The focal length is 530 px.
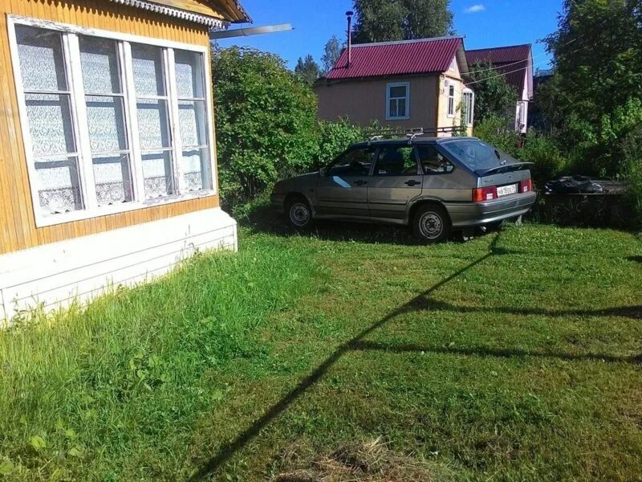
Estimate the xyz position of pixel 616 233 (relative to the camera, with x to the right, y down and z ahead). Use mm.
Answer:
(4663, -120, 8414)

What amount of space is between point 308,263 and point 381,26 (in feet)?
142

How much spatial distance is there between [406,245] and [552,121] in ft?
88.1

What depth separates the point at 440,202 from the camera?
821 centimetres

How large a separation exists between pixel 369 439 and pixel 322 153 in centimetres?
920

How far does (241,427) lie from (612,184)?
8479 millimetres

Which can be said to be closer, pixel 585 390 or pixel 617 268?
pixel 585 390

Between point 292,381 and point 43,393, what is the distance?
171 cm

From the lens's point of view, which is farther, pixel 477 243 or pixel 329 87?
pixel 329 87

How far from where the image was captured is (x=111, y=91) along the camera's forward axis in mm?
5961

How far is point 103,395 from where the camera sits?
3.71 m

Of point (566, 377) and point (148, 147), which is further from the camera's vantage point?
point (148, 147)

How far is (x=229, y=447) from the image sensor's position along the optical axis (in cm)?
334

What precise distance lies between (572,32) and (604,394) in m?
25.7

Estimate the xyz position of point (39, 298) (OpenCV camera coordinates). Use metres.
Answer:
(-2.66, 0.54, 5.05)

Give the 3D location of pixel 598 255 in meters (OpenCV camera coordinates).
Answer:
(3.68, 0.20, 7.09)

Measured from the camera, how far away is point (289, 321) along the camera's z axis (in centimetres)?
529

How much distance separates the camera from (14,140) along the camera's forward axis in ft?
15.9

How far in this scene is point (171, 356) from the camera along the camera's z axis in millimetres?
4270

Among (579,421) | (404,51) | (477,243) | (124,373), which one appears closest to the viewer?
(579,421)

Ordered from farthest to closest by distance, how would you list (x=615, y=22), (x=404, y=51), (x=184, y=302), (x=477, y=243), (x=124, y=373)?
(x=404, y=51), (x=615, y=22), (x=477, y=243), (x=184, y=302), (x=124, y=373)

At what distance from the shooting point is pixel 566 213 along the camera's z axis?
9281mm

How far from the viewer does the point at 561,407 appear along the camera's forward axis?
11.5 feet
